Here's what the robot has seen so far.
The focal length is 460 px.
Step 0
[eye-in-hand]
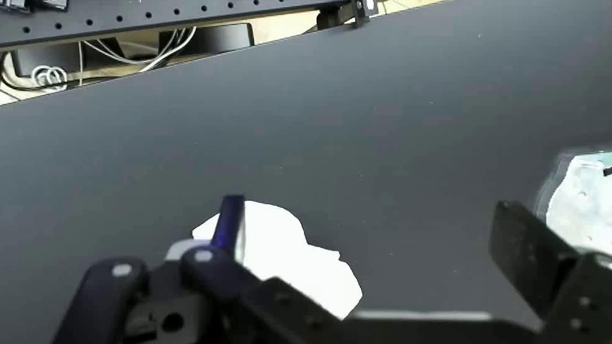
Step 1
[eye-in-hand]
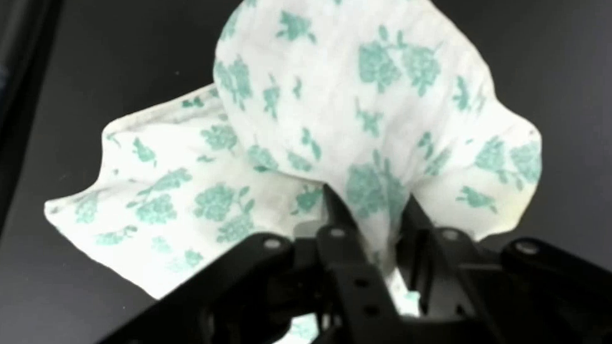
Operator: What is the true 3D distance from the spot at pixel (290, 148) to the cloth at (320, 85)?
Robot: approximately 0.9 in
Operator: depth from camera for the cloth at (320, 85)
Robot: approximately 5.9 in
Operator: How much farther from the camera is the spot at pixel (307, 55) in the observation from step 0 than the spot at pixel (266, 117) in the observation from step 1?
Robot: 15.5 in
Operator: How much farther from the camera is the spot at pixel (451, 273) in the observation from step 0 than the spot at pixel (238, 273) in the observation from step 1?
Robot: 21.6 in
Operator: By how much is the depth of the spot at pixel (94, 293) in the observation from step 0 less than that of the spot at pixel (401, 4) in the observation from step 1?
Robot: 1.8 in
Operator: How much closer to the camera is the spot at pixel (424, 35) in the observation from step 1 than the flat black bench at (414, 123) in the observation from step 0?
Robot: 18.2 in
